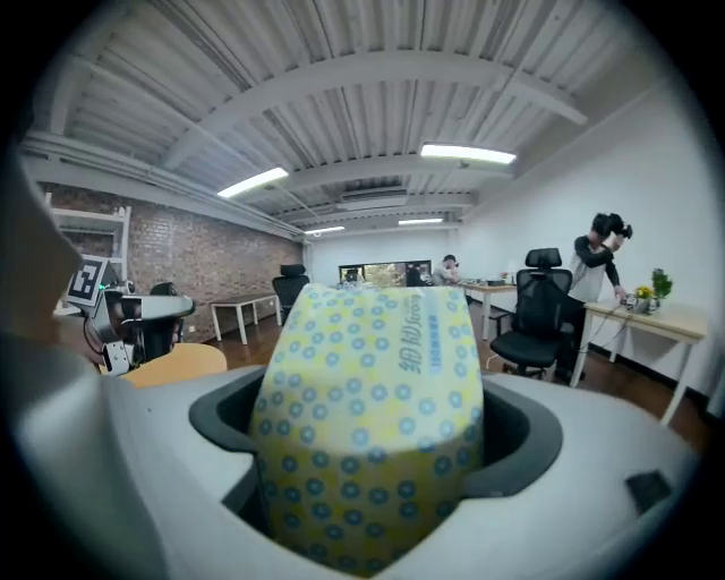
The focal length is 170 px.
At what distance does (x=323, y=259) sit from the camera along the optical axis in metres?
5.87

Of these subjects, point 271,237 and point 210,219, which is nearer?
point 210,219

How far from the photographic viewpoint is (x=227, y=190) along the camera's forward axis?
1777 mm

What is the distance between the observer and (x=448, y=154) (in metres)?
1.47

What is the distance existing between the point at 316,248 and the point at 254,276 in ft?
8.53

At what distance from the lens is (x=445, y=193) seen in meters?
3.67

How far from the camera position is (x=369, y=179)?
306.8 centimetres

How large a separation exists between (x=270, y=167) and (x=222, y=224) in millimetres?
1525

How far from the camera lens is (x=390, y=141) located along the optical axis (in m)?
1.97

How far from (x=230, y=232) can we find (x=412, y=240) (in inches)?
198.36

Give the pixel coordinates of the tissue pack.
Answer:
(367, 419)

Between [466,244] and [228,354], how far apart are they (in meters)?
5.92

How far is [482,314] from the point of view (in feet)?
10.38

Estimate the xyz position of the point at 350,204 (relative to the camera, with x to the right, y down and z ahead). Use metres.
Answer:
(-0.279, -1.813, 3.477)

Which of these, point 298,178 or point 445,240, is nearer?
point 298,178

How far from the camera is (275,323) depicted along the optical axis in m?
3.62

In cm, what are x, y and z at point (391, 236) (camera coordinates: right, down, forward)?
(91.5, -172.0, 546.7)
